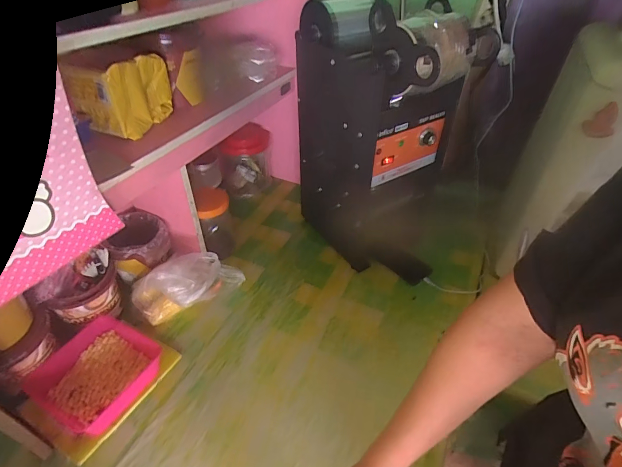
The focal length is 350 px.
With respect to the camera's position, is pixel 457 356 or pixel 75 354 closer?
pixel 457 356

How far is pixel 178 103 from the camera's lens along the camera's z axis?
2.205 feet

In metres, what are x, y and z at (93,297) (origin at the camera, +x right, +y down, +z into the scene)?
(-0.402, 0.119, 0.649)

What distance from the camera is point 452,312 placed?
0.72 metres

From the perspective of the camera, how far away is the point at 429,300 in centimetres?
74.6

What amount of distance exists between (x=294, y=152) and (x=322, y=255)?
0.36 meters

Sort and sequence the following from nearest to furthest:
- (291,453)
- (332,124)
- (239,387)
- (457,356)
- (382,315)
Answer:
(457,356) < (291,453) < (239,387) < (382,315) < (332,124)

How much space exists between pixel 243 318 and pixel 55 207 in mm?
400

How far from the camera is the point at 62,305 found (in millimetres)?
615

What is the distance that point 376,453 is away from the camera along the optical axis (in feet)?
1.26

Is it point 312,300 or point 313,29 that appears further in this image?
point 312,300

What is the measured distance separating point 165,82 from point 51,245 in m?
0.35

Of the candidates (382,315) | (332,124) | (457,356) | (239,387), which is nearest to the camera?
(457,356)

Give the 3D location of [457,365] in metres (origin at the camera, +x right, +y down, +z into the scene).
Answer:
(0.146, 0.131, 0.349)

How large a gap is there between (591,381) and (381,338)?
477mm

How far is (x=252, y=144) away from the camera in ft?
3.03

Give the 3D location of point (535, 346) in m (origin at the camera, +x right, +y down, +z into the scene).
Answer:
(0.209, 0.105, 0.326)

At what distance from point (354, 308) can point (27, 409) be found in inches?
23.03

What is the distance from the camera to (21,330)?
1.818 ft

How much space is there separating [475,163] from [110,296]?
1012 millimetres

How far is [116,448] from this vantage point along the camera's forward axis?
1.792 feet

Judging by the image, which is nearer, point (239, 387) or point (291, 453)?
point (291, 453)

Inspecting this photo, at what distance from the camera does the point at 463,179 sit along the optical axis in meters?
1.01
